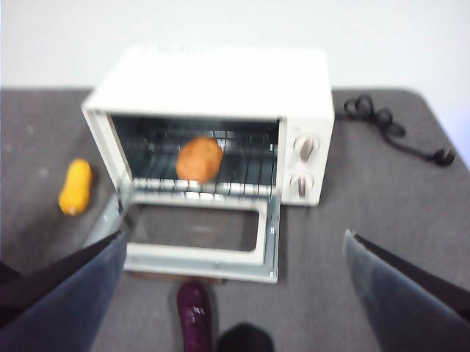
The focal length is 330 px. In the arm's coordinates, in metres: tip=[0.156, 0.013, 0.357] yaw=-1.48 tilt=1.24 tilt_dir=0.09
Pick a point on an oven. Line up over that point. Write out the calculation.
Oven: at (214, 81)
Going straight down, the gripper lands: below the image
Gap right in the image ≈ -0.044 m
Gap up in the image ≈ 0.415 m
Image right, in the arm's axes = (cos(yaw), sin(yaw)) = (cos(-1.48), sin(-1.48)) = (0.091, -0.996)
Image up, in the arm's axes = (-sin(yaw), cos(yaw)) = (0.996, 0.091)
Move = gap right · image right + gap up · image up = -0.044 · (0.091, -0.996) + 0.415 · (0.996, 0.091) = (0.409, 0.082) m
Goal = tip + move = (0.156, 0.013) + (0.409, 0.082) = (0.565, 0.095) m
Length of the move = √(0.409² + 0.082²) = 0.417 m
Lined up before moving (within 0.02 m)? 0.417 ≥ 0.02, so no
